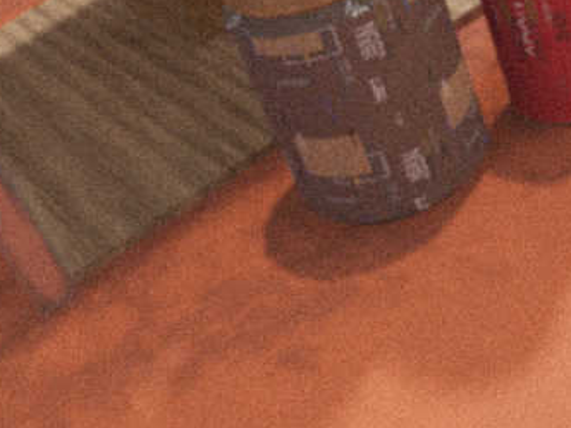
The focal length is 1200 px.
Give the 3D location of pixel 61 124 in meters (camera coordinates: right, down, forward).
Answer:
(-0.114, -0.045, 0.602)

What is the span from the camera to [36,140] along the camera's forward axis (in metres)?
0.598

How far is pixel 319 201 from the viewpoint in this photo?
17.79 inches

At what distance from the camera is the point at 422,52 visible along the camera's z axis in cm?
41.2

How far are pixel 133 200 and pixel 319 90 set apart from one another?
0.138 m

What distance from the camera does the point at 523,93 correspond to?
0.455 m

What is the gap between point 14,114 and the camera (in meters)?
0.632

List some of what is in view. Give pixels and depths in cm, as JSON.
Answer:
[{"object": "jar", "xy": [353, 52], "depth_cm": 40.1}]

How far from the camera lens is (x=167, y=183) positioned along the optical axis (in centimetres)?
52.0

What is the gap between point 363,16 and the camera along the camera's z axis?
0.395 metres

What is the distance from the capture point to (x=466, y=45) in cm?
53.1

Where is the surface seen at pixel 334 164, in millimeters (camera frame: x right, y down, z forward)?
(18, -18, 431)
